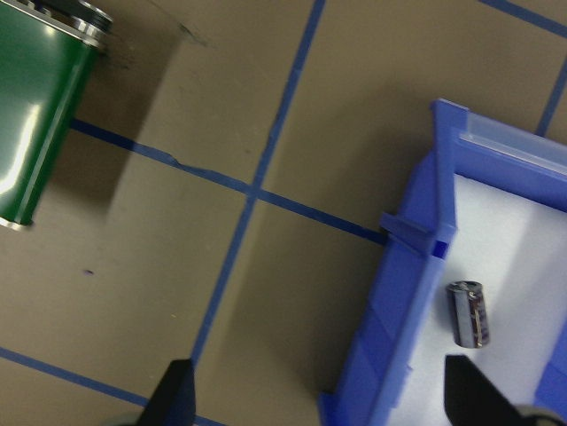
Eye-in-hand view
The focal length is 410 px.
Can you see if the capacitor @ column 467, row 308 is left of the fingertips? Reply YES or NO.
NO.
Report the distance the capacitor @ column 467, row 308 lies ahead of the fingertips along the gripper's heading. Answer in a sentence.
Projected onto the approach axis, the distance from the fingertips to the capacitor @ column 467, row 308 comes to 0.207 m.
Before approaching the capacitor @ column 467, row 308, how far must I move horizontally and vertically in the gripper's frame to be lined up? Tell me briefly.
It's 0.152 m to the right and 0.047 m down.
